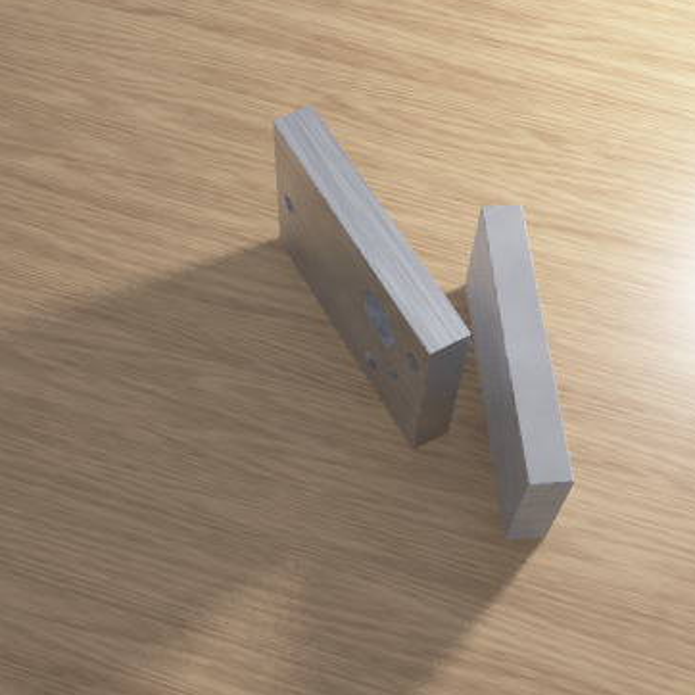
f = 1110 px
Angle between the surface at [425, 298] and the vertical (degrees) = 90
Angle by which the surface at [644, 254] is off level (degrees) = 0
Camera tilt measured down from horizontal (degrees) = 60
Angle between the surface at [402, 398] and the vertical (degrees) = 0
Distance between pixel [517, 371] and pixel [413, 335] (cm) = 7.4
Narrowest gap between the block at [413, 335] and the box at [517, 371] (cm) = 2.7
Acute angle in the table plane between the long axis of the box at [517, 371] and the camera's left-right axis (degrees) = 85
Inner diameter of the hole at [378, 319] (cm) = 3.9
